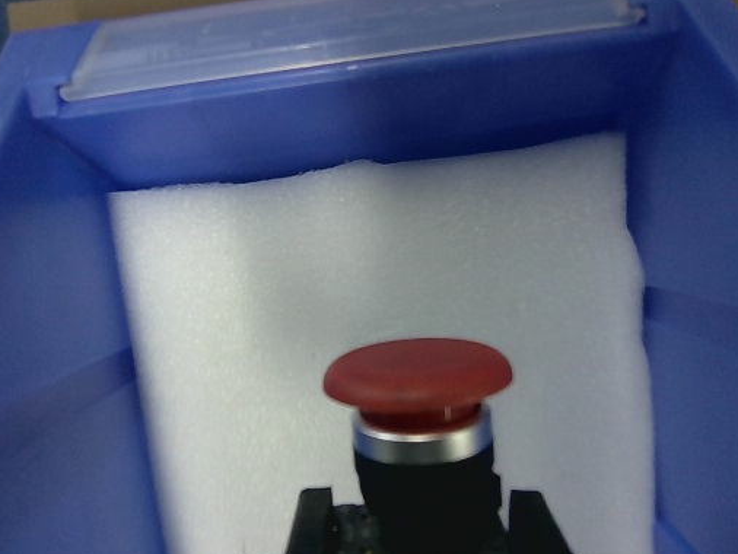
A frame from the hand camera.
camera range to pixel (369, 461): 13.2 cm
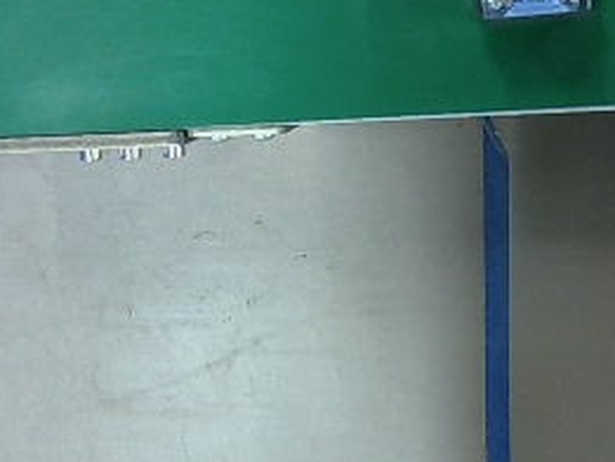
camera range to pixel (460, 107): 35.7 cm
